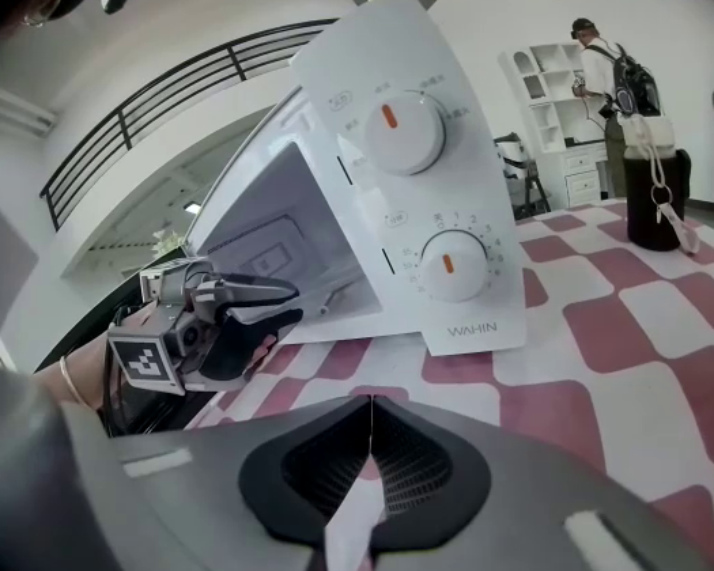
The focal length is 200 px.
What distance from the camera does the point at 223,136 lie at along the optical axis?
1902mm

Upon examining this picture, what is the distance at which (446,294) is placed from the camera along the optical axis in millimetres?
107

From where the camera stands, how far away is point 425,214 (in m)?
0.107

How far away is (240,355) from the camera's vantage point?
0.594 feet

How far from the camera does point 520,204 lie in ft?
5.092

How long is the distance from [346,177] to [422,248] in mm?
80

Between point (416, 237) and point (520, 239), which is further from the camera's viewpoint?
point (520, 239)

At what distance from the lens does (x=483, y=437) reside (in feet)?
0.187

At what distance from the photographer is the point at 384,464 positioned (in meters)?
0.084

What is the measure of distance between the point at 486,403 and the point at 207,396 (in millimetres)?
410

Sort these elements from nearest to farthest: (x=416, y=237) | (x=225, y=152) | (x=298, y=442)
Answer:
(x=298, y=442)
(x=416, y=237)
(x=225, y=152)

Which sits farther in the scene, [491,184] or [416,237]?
[416,237]

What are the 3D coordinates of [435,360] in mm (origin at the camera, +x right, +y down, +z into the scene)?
(74, 71, 175)

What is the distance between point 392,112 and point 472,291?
0.311 feet

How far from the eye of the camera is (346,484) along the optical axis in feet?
0.246

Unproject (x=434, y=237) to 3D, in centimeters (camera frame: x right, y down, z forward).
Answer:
(4.4, -2.8, 11.2)

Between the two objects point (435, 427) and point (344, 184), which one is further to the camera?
point (344, 184)

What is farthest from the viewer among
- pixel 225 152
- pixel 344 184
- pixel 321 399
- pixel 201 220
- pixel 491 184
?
pixel 225 152

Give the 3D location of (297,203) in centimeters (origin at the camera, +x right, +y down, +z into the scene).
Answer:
(-14.3, -19.5, 46.7)

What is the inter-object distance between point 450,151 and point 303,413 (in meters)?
0.141

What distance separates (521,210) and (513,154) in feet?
3.447

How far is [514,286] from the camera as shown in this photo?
0.337 feet
